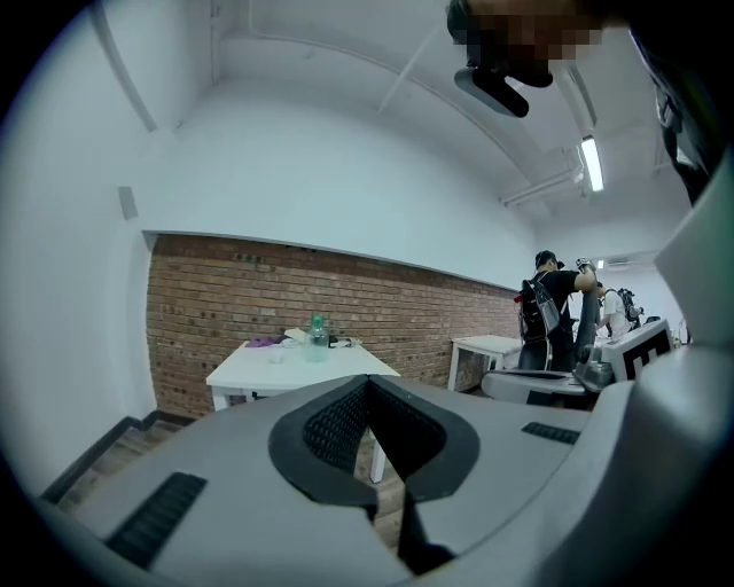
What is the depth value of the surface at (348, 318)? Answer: roughly 1.32 m
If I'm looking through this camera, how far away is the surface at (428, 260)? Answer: roughly 1.46 m
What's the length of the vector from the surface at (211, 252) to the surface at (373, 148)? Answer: roughly 1.59 m
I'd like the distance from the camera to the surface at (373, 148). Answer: roughly 1.31 m
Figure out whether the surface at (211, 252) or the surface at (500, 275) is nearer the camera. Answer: the surface at (211, 252)
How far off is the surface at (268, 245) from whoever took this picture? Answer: roughly 1.12 m
